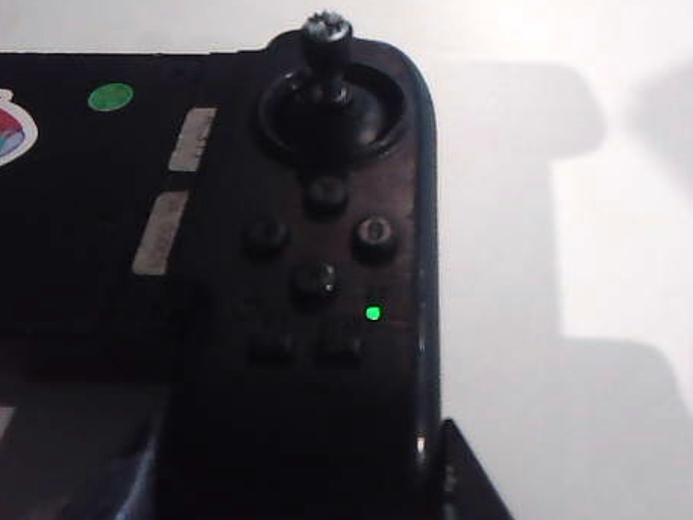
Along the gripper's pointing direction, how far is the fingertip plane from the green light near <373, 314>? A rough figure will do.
12 mm.
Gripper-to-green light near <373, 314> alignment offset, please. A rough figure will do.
Right: 10 mm, then up: 10 mm.
